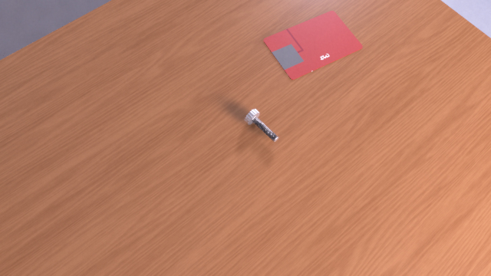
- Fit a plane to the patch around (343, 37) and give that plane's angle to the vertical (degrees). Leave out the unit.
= 90
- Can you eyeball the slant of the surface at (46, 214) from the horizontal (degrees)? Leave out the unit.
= 0
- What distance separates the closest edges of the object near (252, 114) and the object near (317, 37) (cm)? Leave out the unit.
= 5.3
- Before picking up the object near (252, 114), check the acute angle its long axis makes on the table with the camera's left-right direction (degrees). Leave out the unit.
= 45
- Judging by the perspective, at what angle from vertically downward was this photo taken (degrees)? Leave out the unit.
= 27
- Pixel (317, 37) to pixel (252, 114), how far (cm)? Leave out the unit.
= 12.0
